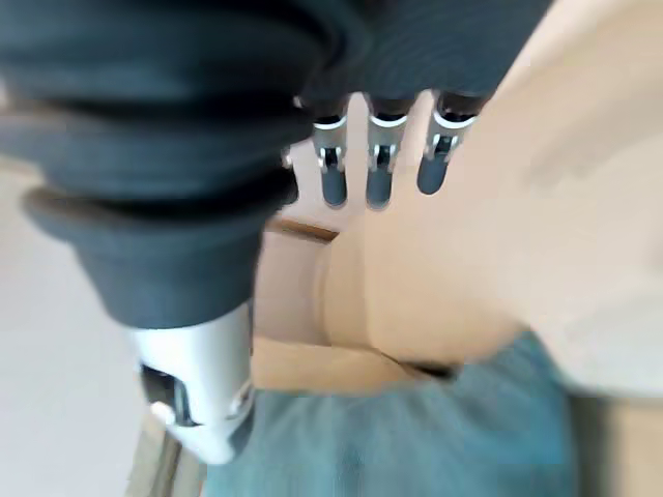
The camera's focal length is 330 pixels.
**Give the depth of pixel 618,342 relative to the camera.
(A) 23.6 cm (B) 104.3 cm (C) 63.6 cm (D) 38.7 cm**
(A)

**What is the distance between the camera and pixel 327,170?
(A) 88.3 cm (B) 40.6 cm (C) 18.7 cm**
(C)

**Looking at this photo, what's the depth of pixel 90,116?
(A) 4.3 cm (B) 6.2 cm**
(A)

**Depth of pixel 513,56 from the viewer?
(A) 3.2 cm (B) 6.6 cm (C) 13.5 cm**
(B)

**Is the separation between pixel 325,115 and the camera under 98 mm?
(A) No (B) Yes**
(A)

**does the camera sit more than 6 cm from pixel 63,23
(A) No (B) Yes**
(A)

